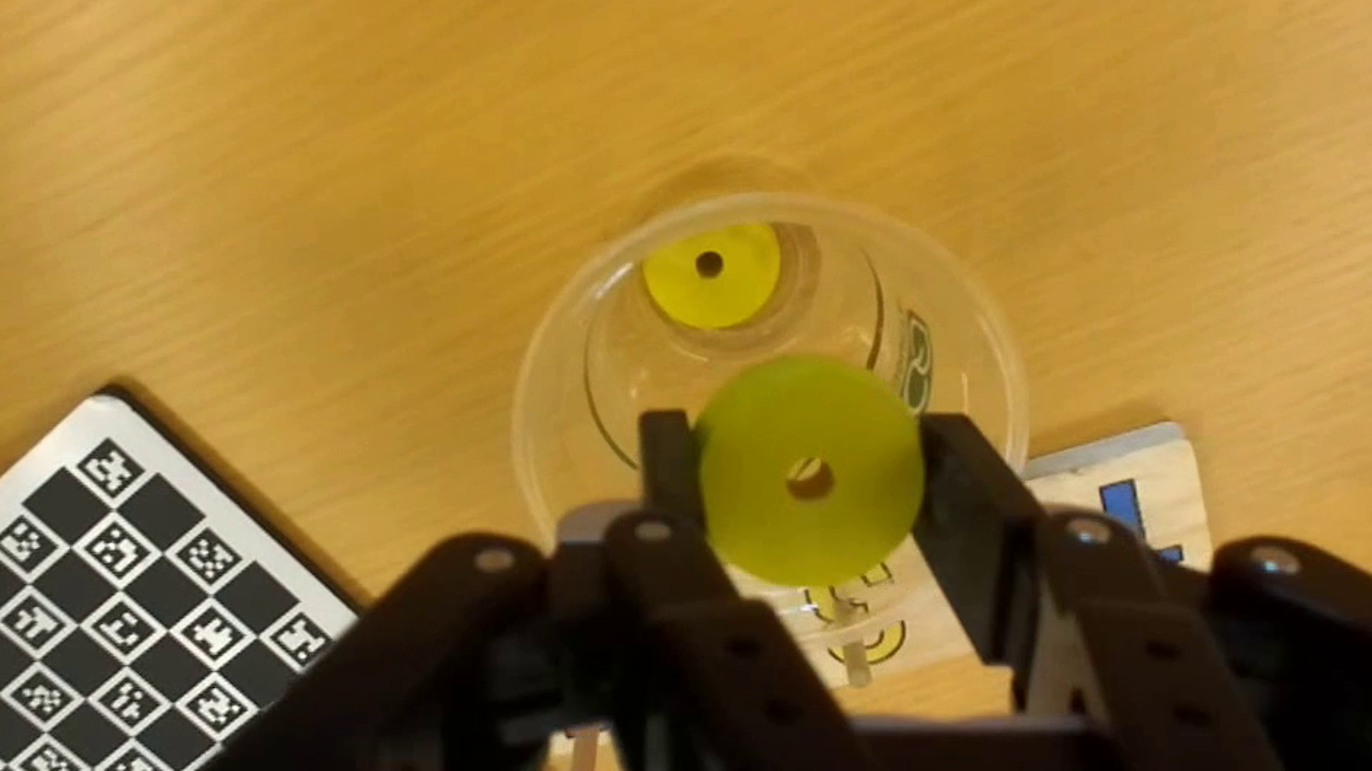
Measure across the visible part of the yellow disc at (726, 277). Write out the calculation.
Actual size ~ 3.5 cm
Endpoints: (652, 296), (781, 264)
Apparent size = sqrt((781 - 652)**2 + (296 - 264)**2) = 133 px
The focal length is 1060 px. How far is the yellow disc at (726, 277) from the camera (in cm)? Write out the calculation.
Depth = focal length * actual size / apparent size = 1060 * 3.5 / 133 = 27.9 cm
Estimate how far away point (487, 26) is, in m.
0.28
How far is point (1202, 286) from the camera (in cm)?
29.3
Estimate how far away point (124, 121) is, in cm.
28.9
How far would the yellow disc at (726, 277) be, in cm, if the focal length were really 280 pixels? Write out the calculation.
Depth = focal length * actual size / apparent size = 280 * 3.5 / 133 = 7.4 cm
